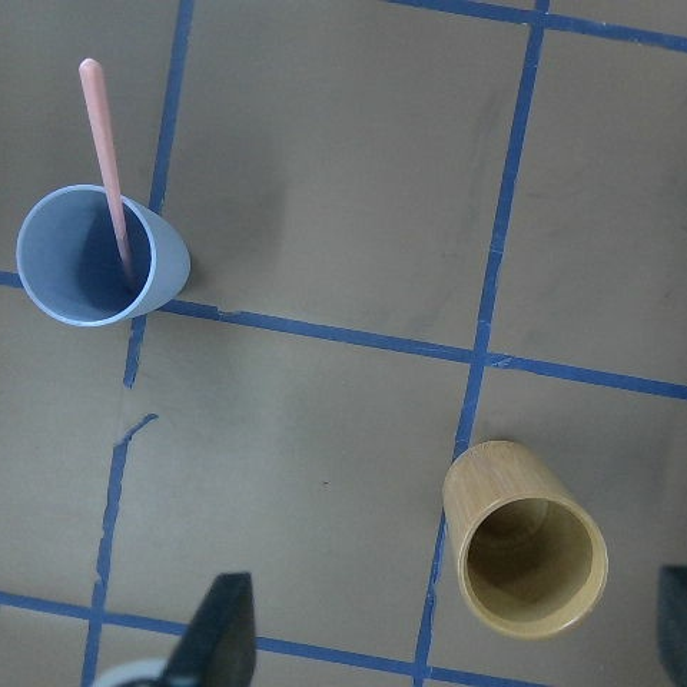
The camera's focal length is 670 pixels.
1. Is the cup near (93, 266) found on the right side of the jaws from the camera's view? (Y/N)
N
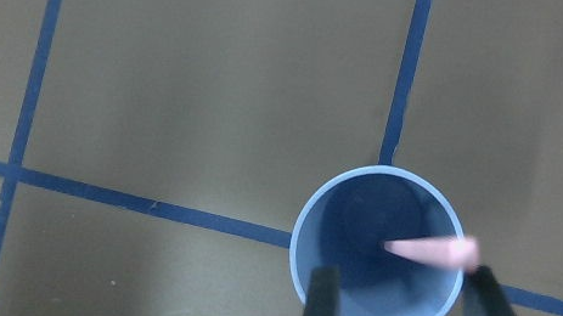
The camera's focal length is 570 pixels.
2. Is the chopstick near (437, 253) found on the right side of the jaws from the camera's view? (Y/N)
Y
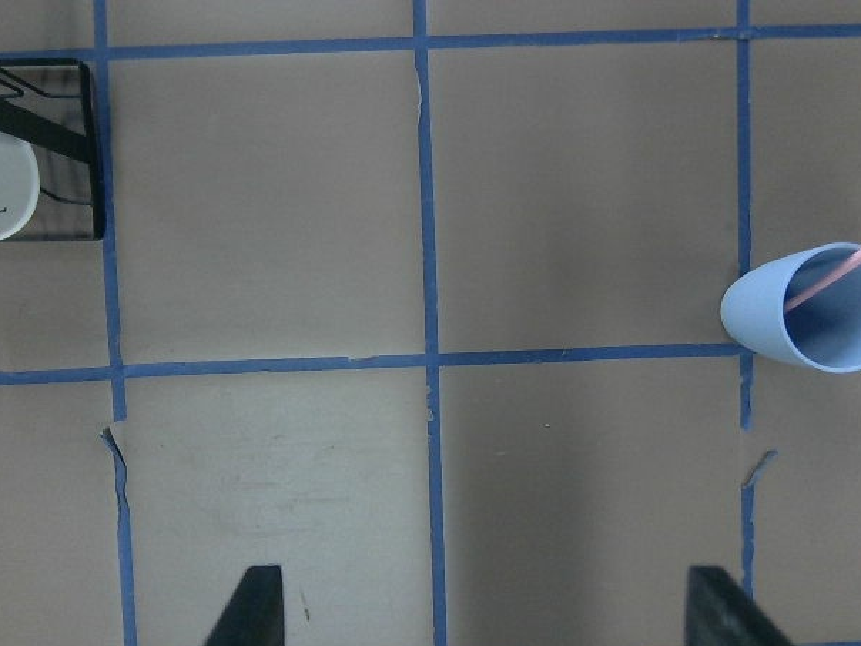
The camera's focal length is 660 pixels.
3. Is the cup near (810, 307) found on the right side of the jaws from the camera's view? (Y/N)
Y
